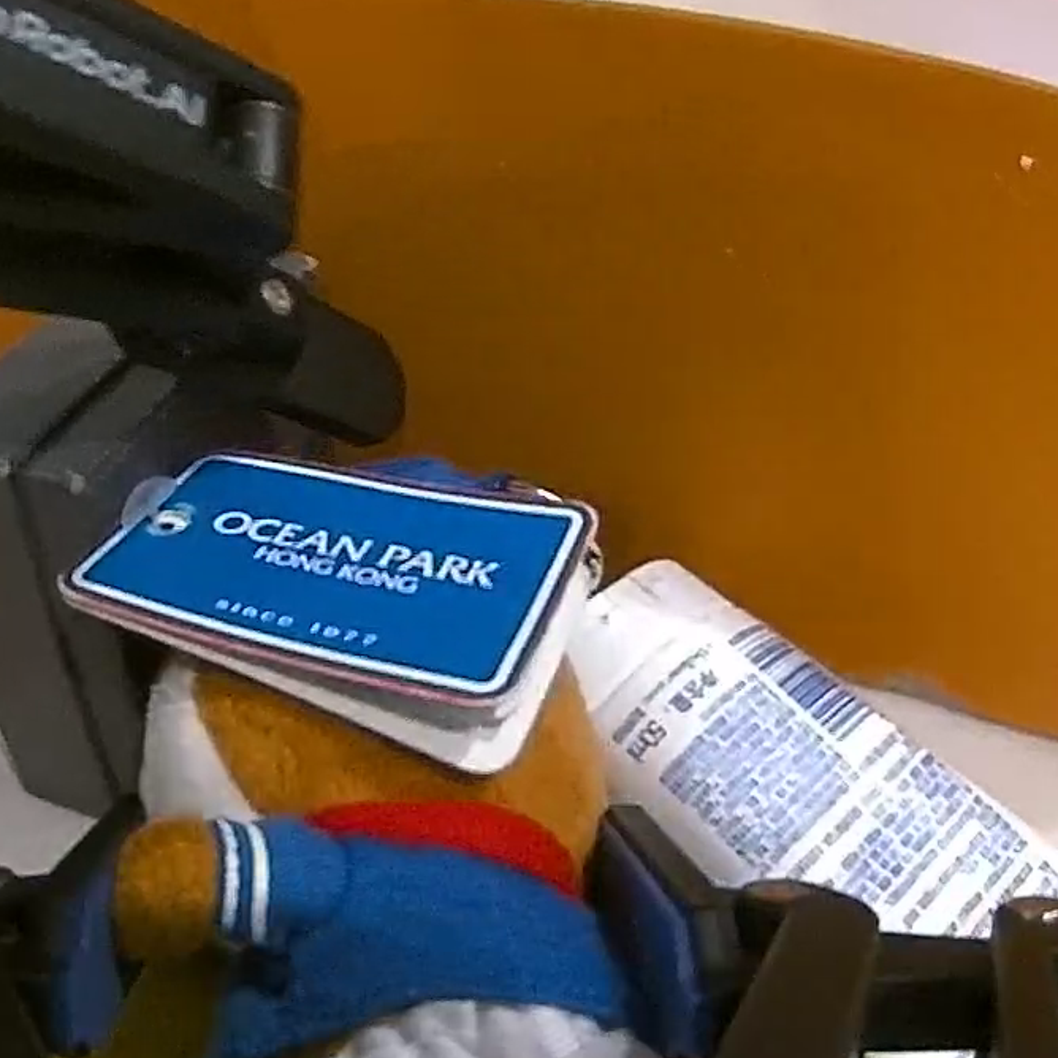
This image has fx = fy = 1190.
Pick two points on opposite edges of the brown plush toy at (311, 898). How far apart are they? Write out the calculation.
Real size: about 4.5 cm
Edges: (116, 893), (587, 906)
Size in the image = sqrt((587 - 116)^2 + (906 - 893)^2) = 471 px
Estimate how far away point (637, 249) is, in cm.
17.9
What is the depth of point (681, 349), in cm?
18.6
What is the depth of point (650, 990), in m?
0.101
